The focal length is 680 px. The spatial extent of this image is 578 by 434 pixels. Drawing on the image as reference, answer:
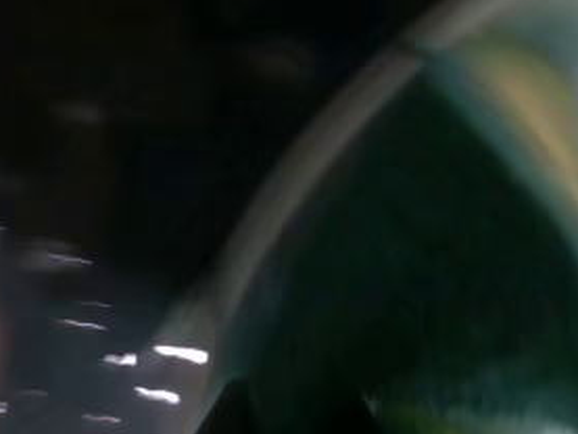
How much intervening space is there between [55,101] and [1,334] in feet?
0.132

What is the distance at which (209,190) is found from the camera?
104mm

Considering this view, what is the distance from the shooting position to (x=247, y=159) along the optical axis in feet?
0.339

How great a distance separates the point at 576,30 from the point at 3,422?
113 millimetres

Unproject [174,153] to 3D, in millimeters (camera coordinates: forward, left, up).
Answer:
(103, 17, 10)

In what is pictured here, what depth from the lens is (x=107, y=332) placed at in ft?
0.364

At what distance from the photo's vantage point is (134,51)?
0.097 m

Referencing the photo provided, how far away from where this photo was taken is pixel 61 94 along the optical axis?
0.099 meters

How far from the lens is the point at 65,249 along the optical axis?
0.107m

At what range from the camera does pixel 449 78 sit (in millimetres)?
102

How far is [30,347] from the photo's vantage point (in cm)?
11.2

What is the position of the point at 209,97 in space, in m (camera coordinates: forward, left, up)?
(0.100, 0.012, 0.018)

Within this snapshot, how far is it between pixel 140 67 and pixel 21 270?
0.038m

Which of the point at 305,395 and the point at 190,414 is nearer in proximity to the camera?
the point at 305,395

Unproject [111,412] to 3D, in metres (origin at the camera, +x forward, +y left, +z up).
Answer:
(0.116, 0.030, -0.033)

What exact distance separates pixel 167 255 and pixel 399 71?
46mm

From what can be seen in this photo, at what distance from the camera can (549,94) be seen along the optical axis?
10.4 cm

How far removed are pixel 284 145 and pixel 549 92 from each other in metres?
0.042
